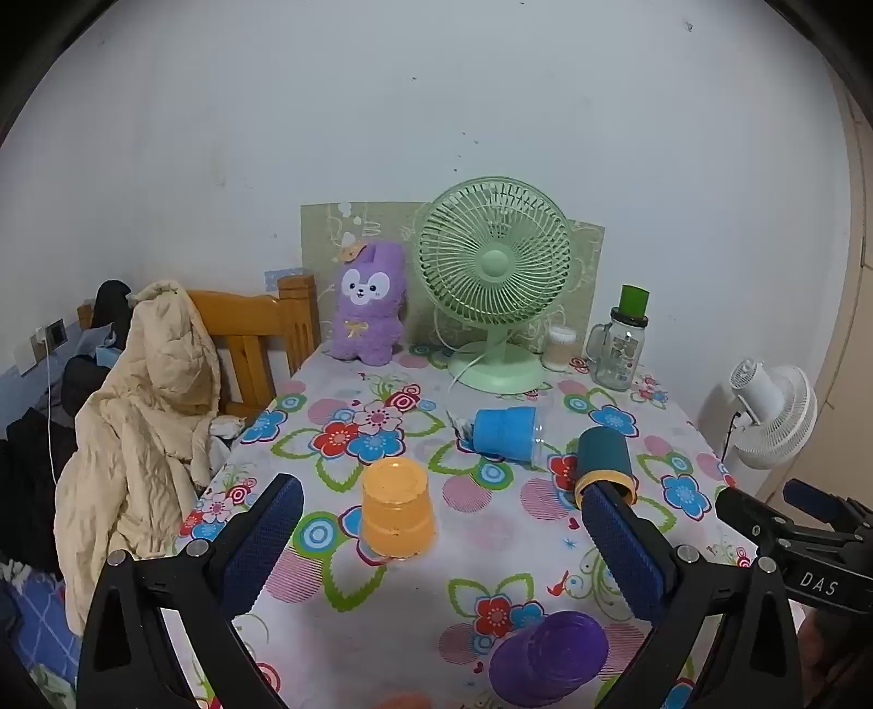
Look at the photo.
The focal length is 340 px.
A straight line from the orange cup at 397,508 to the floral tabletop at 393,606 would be 0.092 metres long.
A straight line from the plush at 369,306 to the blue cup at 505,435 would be 0.336 metres long.
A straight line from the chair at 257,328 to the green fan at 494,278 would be 0.523 metres long.
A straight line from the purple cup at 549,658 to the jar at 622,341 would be 0.528 metres long.
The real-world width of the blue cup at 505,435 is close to 0.071 metres.
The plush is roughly 0.119 metres across.
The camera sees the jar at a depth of 0.532 metres.
